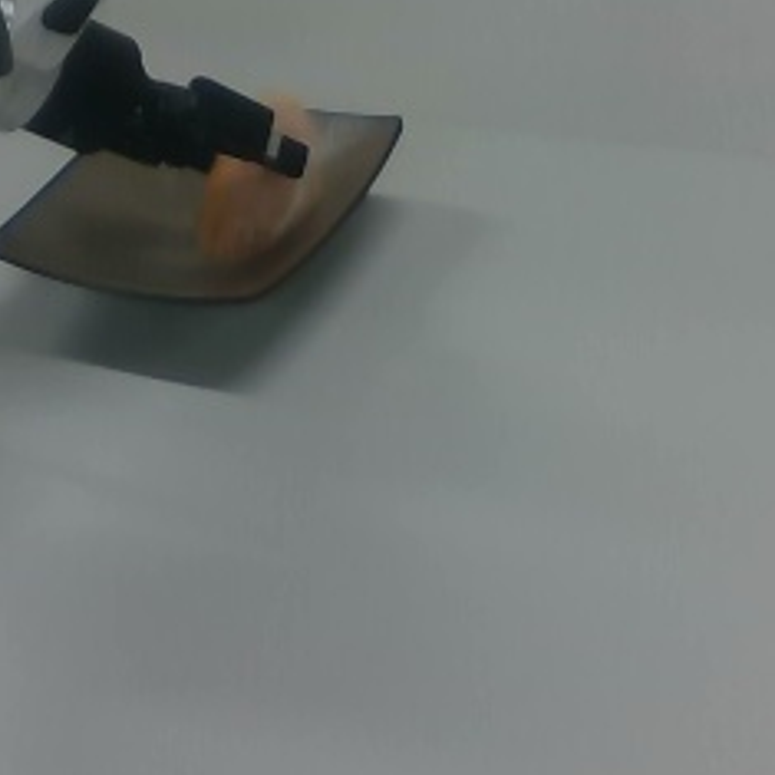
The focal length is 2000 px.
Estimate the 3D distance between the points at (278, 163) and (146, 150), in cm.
8.1
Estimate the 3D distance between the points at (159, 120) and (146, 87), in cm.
2.1
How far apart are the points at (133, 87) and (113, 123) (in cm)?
2.4
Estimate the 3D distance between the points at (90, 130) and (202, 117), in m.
0.065
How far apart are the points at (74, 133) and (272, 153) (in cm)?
12.2
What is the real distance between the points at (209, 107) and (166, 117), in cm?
3.0
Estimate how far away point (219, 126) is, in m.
1.141
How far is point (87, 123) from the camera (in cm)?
114.0
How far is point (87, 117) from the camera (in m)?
1.137
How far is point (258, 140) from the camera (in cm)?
116.0
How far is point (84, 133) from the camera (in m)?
1.145
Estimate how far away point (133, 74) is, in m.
1.147
